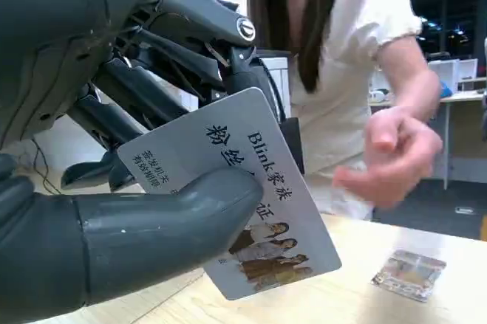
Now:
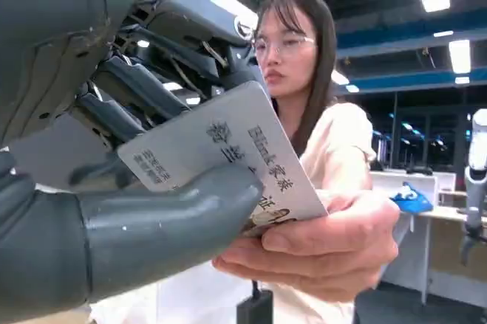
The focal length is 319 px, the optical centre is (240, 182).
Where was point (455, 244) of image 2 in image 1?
[476, 125]
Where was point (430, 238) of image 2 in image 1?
[450, 123]
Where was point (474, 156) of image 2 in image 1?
out of view
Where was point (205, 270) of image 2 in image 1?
hidden
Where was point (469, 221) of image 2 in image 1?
out of view
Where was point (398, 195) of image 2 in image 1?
hidden
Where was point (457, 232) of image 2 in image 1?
[477, 110]
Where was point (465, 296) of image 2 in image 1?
out of view
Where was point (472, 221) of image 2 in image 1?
out of view
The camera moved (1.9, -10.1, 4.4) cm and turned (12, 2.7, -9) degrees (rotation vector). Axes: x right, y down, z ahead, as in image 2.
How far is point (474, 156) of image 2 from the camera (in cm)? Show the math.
Same point in image 1: out of view, so can't triangulate
Estimated depth: about 158.7 cm
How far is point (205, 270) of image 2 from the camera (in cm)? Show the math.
Same point in image 1: hidden, so can't triangulate
Estimated depth: about 35.7 cm
